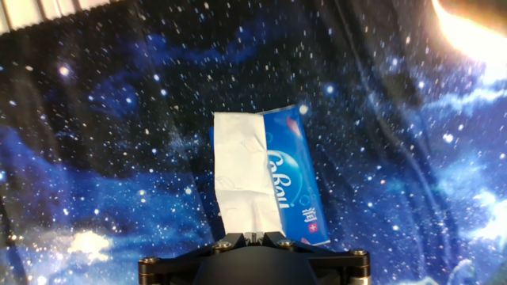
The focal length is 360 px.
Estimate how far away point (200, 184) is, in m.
0.40
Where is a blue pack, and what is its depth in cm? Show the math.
Location: (299, 204)
Edges: (273, 182), (313, 173)
Apparent size = √((313 − 273)² + (182 − 173)²) = 41 px
Physical size ≈ 4.2 cm
Distance = focal length × physical size ÷ apparent size = 360 × 4.2 ÷ 41 = 36.9 cm
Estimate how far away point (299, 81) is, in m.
0.40
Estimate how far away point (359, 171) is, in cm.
40.2
